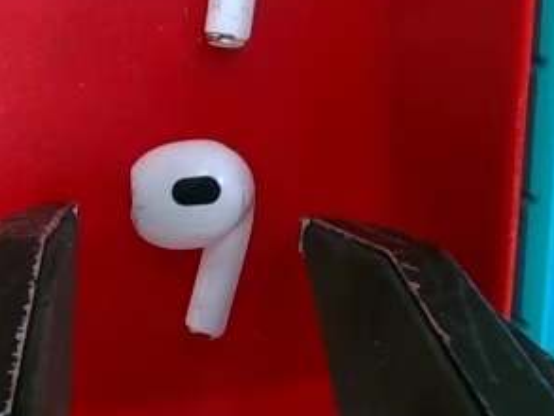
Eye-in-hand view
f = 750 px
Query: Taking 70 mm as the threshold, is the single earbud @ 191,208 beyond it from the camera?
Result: yes
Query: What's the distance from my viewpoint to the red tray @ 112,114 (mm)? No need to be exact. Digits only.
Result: 109
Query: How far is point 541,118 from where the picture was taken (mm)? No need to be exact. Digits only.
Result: 99
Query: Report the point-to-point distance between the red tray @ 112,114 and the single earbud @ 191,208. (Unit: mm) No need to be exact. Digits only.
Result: 19
